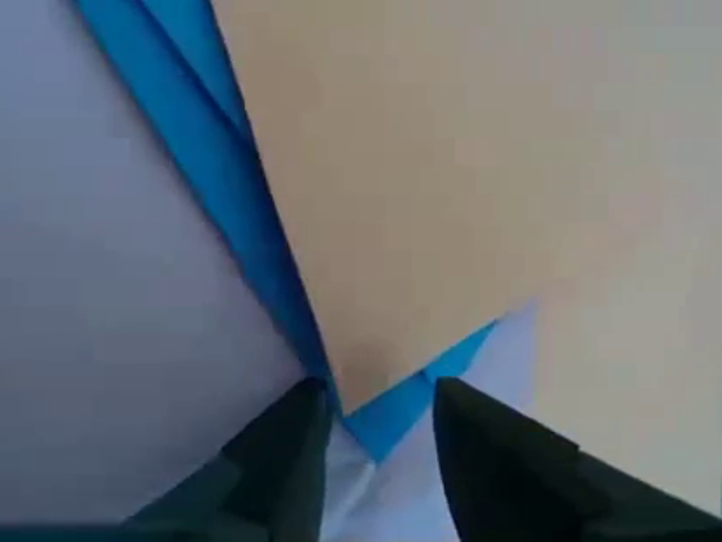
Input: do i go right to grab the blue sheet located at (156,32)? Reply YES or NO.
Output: NO.
